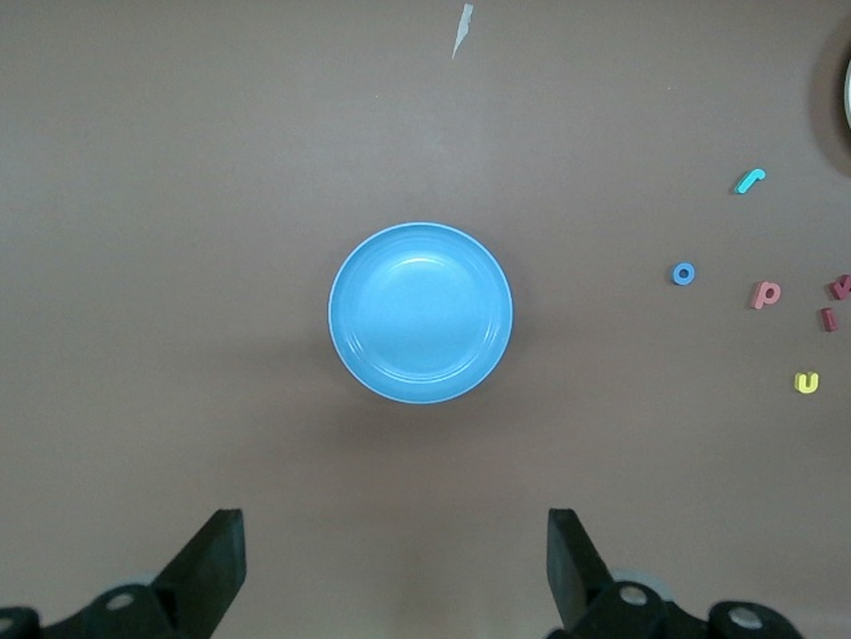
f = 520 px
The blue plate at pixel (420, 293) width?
Maybe 196 mm.

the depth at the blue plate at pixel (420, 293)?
The blue plate at pixel (420, 293) sits about 568 mm away.

